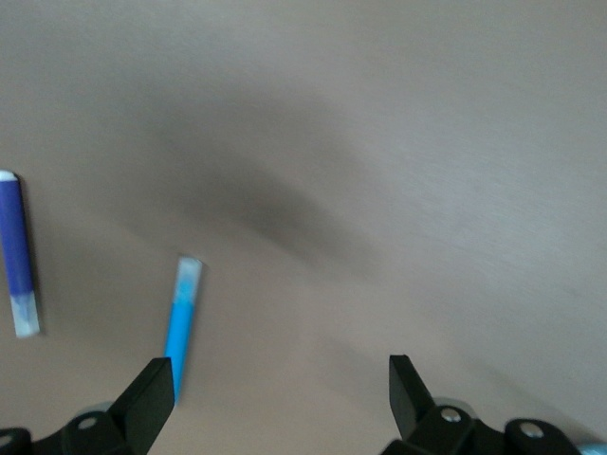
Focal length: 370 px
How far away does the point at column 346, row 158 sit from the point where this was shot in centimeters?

About 24.7 cm

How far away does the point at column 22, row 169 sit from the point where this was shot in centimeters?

About 27.1 cm

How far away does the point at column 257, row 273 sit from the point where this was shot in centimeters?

About 27.2 cm

